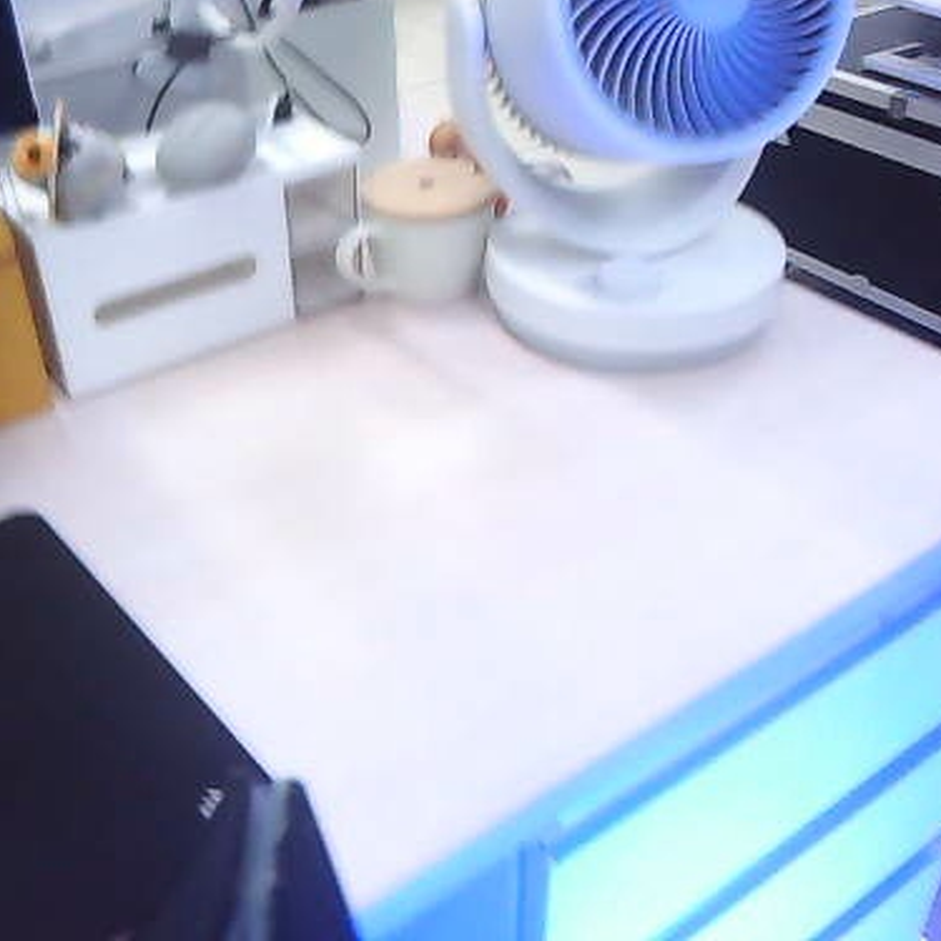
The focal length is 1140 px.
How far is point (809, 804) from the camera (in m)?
0.653
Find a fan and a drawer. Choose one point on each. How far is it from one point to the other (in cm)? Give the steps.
Fan: pixel (653, 23), depth: about 65.4 cm
Drawer: pixel (616, 877), depth: about 55.2 cm
Gap in the image plane: about 44.3 cm
Depth gap = 65.4 - 55.2 = 10.2 cm
Total distance = sqrt(gap in the image plane^2 + depth gap^2) = sqrt(44.3^2 + 10.2^2) = 45.5 cm
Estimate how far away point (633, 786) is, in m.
0.527
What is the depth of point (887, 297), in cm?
203.8
